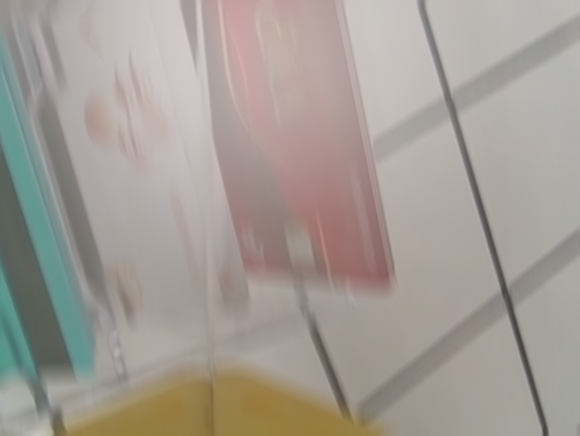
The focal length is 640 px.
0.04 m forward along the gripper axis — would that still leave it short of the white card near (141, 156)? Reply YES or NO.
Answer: YES
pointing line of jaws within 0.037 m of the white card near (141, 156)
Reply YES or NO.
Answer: YES
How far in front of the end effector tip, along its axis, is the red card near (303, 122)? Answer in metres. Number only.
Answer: 0.086
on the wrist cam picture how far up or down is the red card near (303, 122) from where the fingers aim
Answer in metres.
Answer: 0.010 up
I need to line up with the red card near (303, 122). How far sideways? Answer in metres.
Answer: 0.025 right
